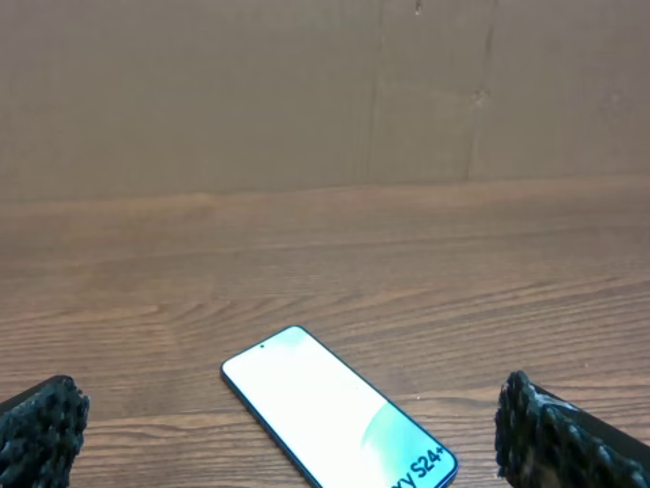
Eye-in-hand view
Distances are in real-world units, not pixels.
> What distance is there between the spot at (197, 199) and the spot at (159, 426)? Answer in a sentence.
The straight-line distance between the spot at (197, 199) and the spot at (159, 426) is 36.4 cm.
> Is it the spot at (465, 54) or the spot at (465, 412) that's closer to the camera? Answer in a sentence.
The nearer to the camera, of the spot at (465, 54) and the spot at (465, 412), is the spot at (465, 412).
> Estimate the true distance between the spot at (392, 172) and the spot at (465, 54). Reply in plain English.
Straight-line distance, the spot at (392, 172) to the spot at (465, 54): 17.6 cm.
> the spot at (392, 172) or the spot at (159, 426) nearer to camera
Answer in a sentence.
Comparing the spot at (392, 172) with the spot at (159, 426), the nearer to the camera is the spot at (159, 426).
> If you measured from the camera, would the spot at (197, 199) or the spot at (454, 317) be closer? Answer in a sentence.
For the spot at (197, 199) versus the spot at (454, 317), closer to the camera is the spot at (454, 317).
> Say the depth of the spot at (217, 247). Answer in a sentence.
Seen from the camera, the spot at (217, 247) lies at a depth of 48.3 cm.
